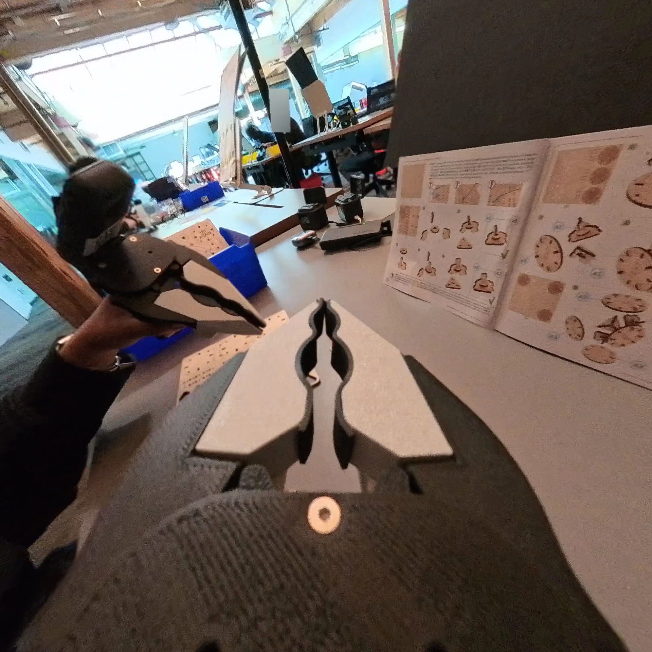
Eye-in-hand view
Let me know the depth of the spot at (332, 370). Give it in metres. 0.319 m.
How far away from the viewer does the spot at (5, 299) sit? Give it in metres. 3.878 m.
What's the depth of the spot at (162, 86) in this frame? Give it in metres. 4.963 m.
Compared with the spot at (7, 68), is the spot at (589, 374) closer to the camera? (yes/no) Yes.
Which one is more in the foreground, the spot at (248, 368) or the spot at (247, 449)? The spot at (247, 449).
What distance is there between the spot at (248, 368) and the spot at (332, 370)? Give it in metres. 0.236 m.
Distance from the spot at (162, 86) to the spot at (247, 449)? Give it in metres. 7.203 m.
